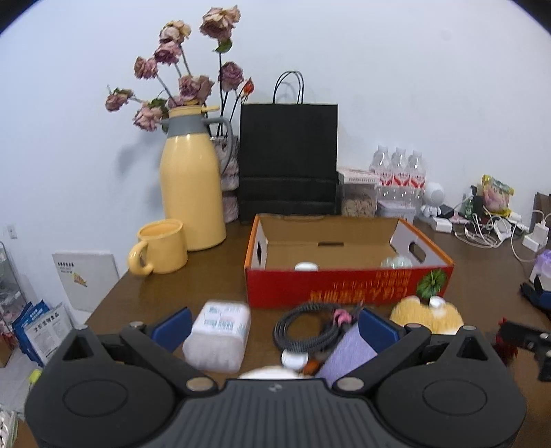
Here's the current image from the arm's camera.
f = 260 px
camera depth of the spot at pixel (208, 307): 31 cm
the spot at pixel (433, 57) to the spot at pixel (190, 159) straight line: 84 cm
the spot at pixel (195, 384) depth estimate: 6 cm
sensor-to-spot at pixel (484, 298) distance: 36 cm
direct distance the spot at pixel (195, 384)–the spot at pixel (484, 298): 51 cm
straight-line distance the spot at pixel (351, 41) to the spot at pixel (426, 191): 53 cm
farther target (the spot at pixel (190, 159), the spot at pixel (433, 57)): the spot at pixel (433, 57)
